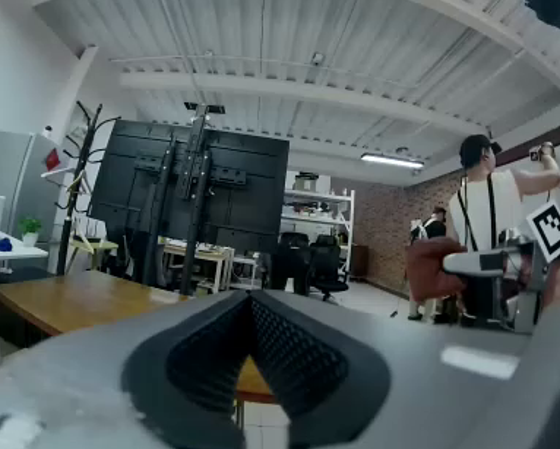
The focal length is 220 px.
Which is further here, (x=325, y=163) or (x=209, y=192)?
(x=325, y=163)

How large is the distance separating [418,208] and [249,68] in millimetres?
4182

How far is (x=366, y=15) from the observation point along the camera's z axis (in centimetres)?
131.2

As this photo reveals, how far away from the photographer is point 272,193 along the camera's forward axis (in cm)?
125.8

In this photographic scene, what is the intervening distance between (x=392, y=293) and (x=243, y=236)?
4852mm

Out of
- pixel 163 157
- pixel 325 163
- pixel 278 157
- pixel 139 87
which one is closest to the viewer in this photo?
pixel 163 157

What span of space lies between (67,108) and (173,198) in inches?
74.32

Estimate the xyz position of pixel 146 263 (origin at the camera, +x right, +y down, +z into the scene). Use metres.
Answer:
(-0.655, 0.223, 0.999)

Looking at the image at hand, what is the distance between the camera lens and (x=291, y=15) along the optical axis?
1.373 meters

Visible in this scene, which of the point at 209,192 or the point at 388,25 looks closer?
the point at 209,192

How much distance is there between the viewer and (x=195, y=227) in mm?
1053

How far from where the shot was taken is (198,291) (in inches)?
114.68

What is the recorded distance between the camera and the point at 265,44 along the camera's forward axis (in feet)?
5.670

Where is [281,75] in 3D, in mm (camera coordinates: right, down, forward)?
(72, -1716, 2211)

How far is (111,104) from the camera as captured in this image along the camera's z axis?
206.6 cm

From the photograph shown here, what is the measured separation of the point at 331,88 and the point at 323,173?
192.6 cm

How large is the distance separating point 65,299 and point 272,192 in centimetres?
110.3

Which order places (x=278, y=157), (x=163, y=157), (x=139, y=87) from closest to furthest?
(x=163, y=157) < (x=278, y=157) < (x=139, y=87)

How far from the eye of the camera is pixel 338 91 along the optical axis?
2.370 m

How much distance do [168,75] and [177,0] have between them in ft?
3.784

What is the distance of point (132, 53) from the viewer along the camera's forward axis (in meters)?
1.715

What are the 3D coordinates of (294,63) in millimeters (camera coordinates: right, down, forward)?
(217, -1686, 1979)

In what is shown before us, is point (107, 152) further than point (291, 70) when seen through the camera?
No
